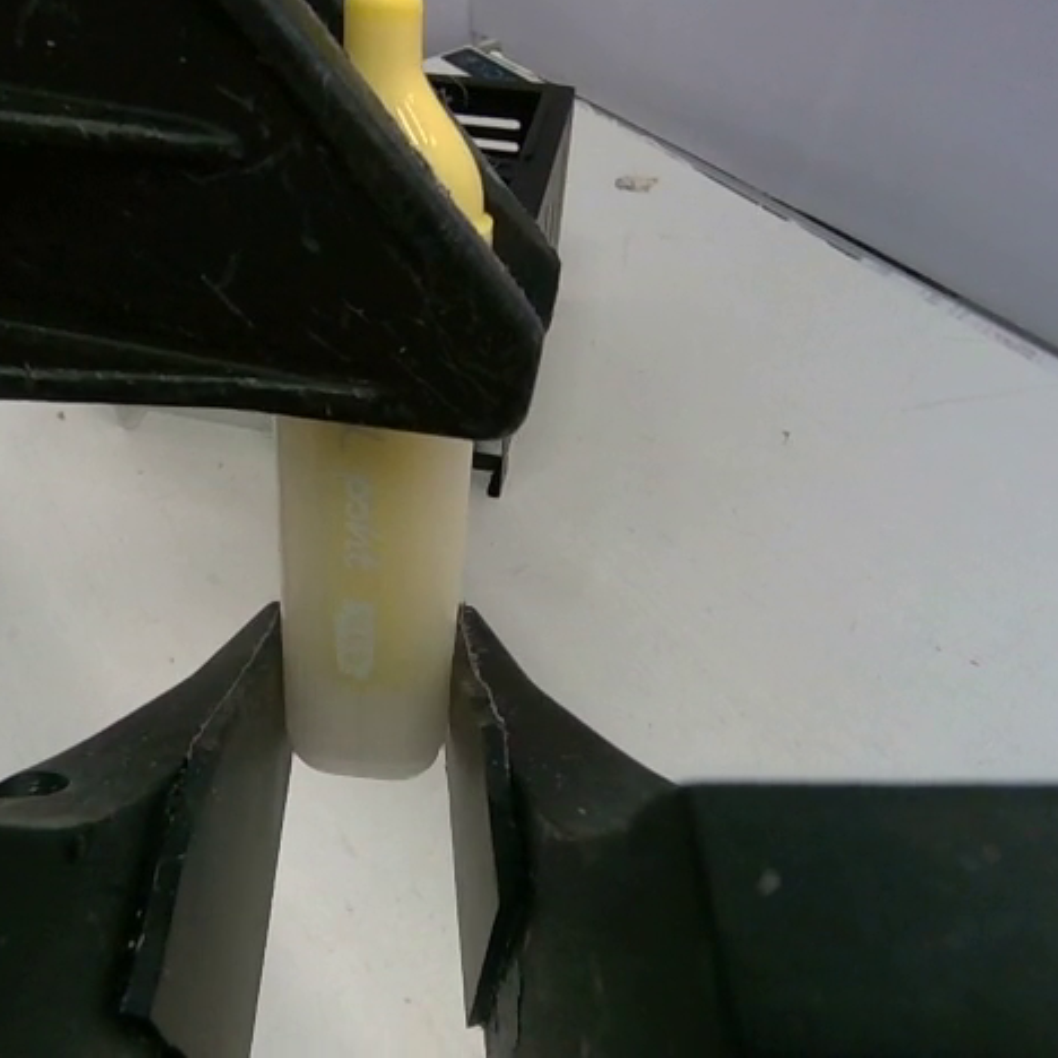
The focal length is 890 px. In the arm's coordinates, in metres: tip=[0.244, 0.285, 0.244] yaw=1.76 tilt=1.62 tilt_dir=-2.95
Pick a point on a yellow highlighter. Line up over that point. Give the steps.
Yellow highlighter: pixel (365, 561)
Going straight down, the gripper lands at: (402, 994)
Offset right in the picture ≈ 0.001 m
Offset up in the picture ≈ -0.016 m, after correcting for the viewing angle (in raw pixels, the point is above the landing spot)
Picture right, in the arm's axes = (cos(yaw), sin(yaw)) = (cos(1.76), sin(1.76)) = (-0.188, 0.982)
Picture up, in the arm's axes = (-sin(yaw), cos(yaw)) = (-0.982, -0.188)
Move = offset right * picture right + offset up * picture up = 0.001 * (-0.188, 0.982) + (-0.016) * (-0.982, -0.188) = (0.016, 0.004) m
New position = tip + move = (0.244, 0.285) + (0.016, 0.004) = (0.260, 0.289) m
Distance to move = sqrt(0.016^2 + 0.004^2) = 0.016 m
Lined up before the move (within 0.02 m)? 0.016 < 0.02, so yes
